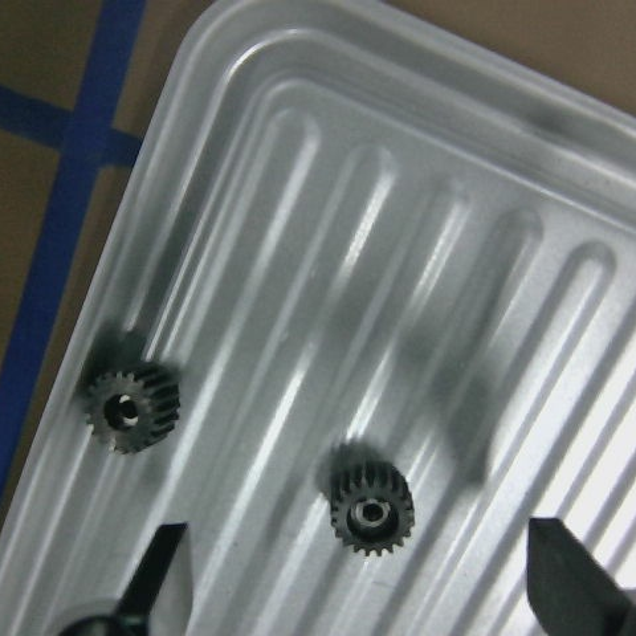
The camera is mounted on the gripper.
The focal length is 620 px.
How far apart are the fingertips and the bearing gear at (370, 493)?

0.5 in

